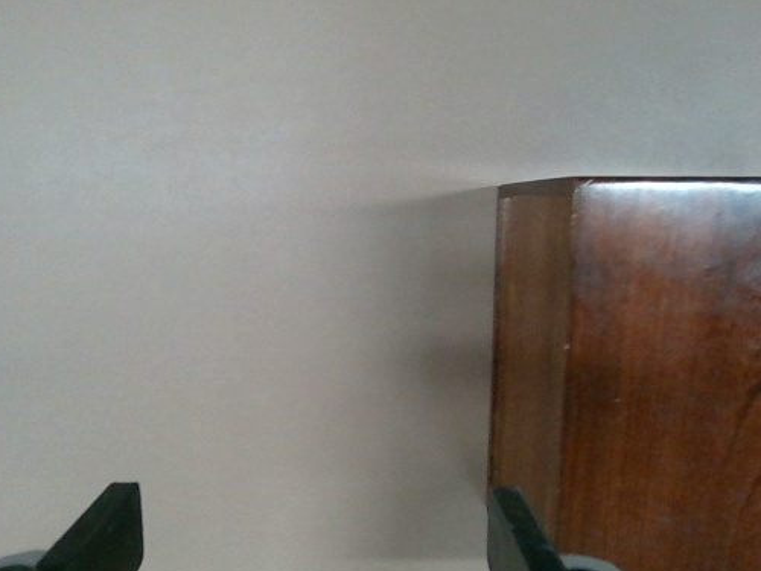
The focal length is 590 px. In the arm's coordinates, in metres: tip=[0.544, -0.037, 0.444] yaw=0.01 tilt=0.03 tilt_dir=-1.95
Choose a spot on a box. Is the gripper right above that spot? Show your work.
Box: at (682, 410)
Spot straight below the gripper: (346, 305)
Gap right in the image ≈ 0.236 m
Gap up in the image ≈ -0.048 m
Image right, in the arm's axes = (cos(yaw), sin(yaw)) = (cos(0.01), sin(0.01)) = (1.000, 0.010)
Image up, in the arm's axes = (-sin(yaw), cos(yaw)) = (-0.010, 1.000)
Move = gap right × image right + gap up × image up = 0.236 × (1.000, 0.010) + (-0.048) × (-0.010, 1.000) = (0.236, -0.046) m
Goal = tip + move = (0.544, -0.037) + (0.236, -0.046) = (0.780, -0.083) m
Length of the move = √(0.236² + (-0.046)²) = 0.240 m
Lined up (within 0.02 m)? 0.240 ≥ 0.02, so no
